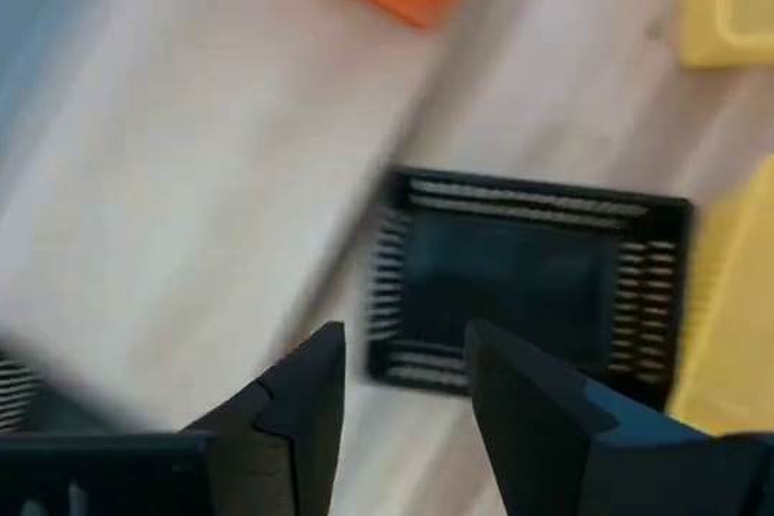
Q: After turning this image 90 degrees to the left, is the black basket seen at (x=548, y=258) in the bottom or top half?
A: Top
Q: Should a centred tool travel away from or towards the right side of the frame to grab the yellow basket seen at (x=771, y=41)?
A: Towards
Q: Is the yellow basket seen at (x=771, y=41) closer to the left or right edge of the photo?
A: Right
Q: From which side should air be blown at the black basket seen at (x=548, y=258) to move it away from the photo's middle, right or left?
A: Left
